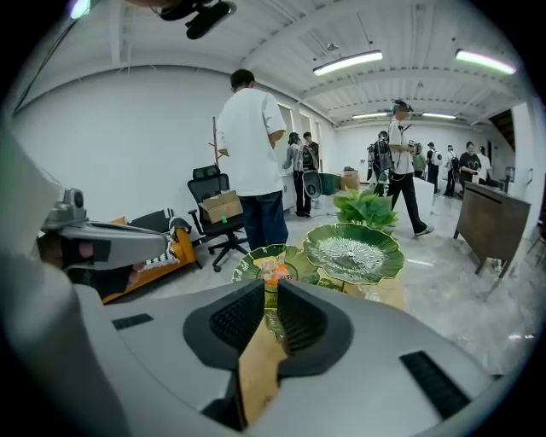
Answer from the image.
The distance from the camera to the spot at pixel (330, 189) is 342.6 centimetres.
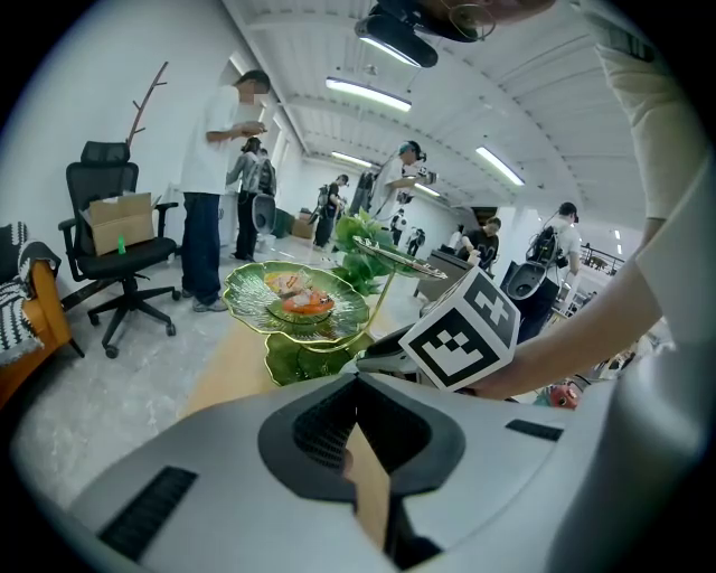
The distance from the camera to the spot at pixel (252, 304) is 18.1 centimetres.
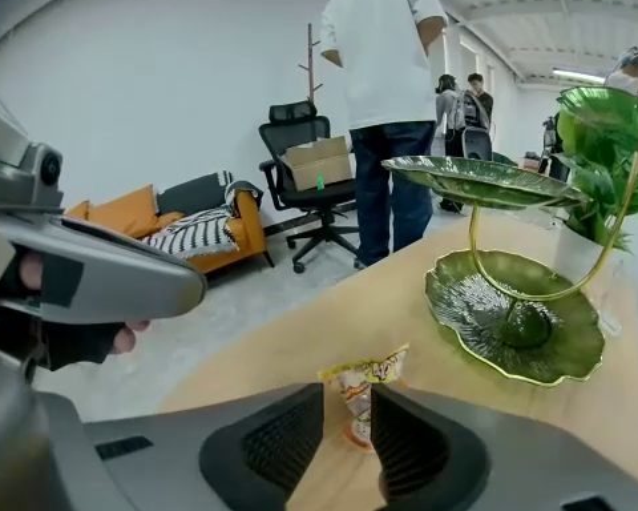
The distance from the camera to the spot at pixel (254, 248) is 119.3 centimetres.
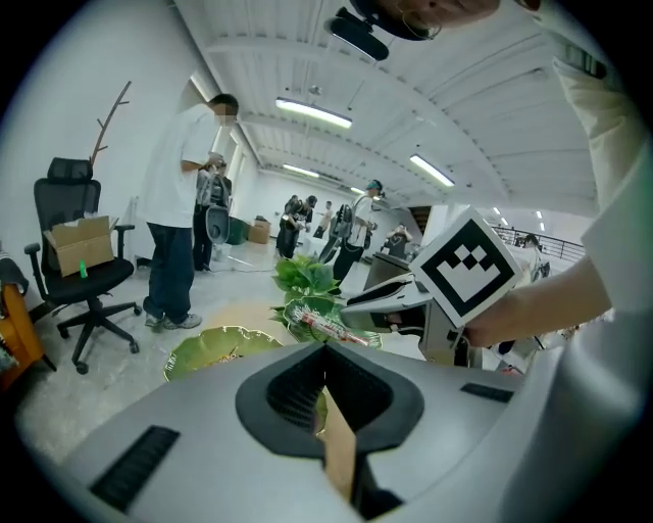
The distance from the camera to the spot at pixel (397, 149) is 258.1 centimetres.
